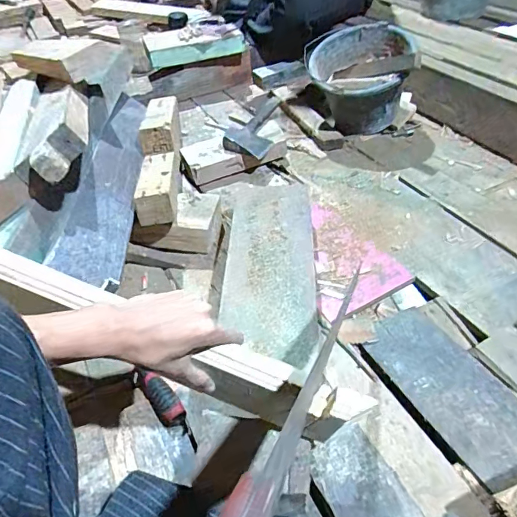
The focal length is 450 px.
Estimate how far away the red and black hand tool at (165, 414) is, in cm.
65.8
